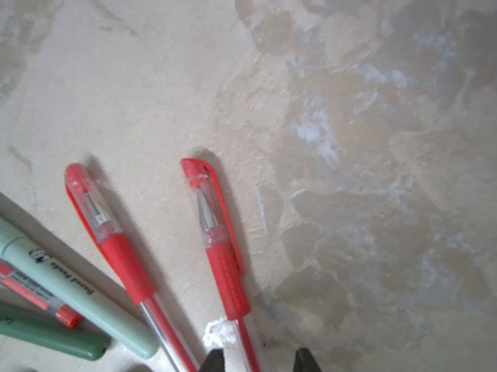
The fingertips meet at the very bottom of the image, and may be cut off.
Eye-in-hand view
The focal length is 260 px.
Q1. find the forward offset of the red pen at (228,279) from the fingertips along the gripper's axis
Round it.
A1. Roughly 2 centimeters

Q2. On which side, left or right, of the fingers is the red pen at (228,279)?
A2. Left

